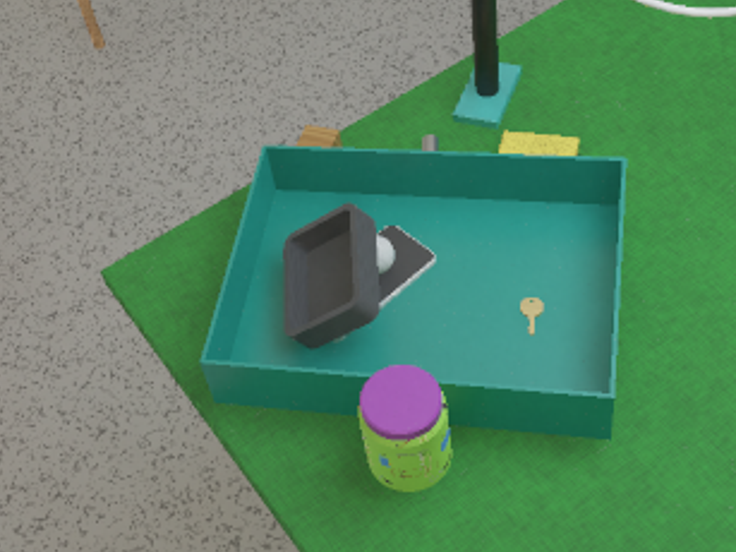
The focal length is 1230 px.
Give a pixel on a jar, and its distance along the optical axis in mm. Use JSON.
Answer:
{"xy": [406, 428], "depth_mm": 1109}

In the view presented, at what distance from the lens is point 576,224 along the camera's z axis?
136.9cm

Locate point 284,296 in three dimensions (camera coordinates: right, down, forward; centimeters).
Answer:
(-9.0, 2.2, 131.1)

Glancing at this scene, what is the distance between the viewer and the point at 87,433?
2.336m

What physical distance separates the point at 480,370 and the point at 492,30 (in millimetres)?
403

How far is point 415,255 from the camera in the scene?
1356mm

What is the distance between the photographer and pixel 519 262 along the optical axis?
1345 mm

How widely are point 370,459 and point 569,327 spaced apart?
0.262 m

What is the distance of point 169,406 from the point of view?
235.5cm

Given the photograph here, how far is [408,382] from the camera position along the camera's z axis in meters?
1.138

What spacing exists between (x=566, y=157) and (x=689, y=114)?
0.209 meters

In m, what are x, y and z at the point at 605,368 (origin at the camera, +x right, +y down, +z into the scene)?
(0.236, 0.092, 1.251)

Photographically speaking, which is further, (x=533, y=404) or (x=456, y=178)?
(x=456, y=178)

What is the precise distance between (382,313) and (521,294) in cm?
14.8

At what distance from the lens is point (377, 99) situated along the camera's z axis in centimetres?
281.2

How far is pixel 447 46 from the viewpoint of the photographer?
2895mm

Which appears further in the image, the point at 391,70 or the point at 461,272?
the point at 391,70

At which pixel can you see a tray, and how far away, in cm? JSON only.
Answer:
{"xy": [332, 277], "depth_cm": 132.4}

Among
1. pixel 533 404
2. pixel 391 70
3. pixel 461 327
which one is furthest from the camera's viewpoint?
pixel 391 70
